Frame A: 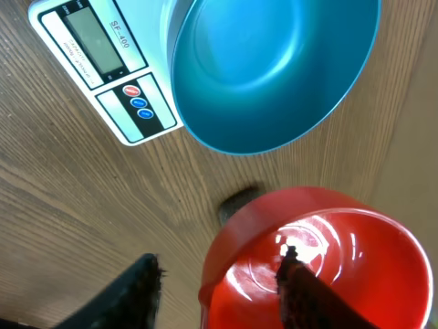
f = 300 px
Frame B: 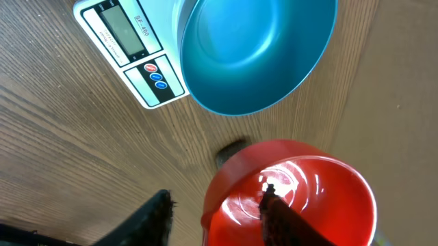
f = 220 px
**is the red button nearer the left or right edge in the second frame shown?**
Left

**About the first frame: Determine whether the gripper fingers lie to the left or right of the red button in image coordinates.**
Right

